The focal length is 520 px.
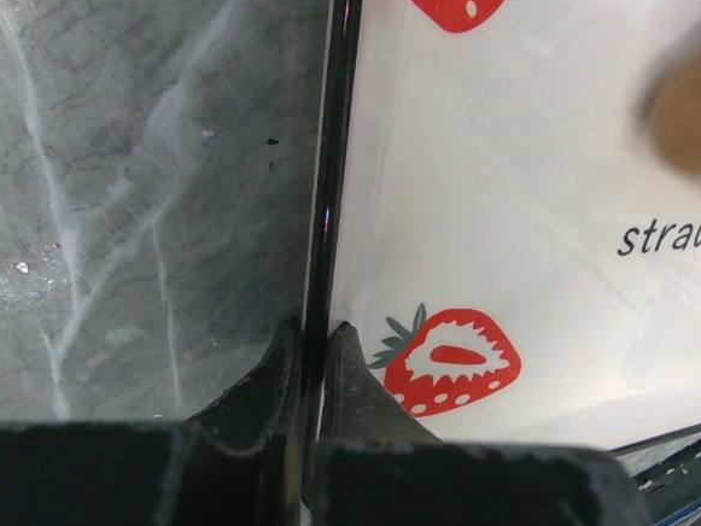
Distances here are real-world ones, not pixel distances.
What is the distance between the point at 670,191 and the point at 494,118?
0.085 m

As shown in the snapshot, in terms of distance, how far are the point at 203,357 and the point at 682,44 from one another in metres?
0.167

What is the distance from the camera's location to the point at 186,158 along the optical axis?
120 millimetres

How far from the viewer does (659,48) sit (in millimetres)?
152

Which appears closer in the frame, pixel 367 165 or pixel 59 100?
pixel 59 100

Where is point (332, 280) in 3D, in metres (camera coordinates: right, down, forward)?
(-0.005, 0.005, 0.136)

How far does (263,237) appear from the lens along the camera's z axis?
0.137 metres

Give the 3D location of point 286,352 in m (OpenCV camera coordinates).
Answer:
(-0.014, 0.020, 0.113)

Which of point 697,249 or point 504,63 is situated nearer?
point 504,63

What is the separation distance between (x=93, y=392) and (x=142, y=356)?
1.7 cm

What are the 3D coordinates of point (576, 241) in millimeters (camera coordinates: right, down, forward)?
(77, -7, 178)

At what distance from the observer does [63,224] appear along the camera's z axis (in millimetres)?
117

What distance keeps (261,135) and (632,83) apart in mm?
111

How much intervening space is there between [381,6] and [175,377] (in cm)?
11.0

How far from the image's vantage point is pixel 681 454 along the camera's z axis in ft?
0.999

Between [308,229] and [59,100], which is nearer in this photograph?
[59,100]

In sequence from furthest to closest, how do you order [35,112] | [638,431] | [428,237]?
[638,431] > [428,237] > [35,112]

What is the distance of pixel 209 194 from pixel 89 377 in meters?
0.059

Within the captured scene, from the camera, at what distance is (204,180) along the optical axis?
0.408 feet

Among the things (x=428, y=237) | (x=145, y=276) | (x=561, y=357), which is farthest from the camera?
(x=561, y=357)

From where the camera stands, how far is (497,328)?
0.183 meters

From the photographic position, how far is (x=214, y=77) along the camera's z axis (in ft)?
0.376

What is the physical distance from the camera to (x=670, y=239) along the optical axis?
7.71 inches
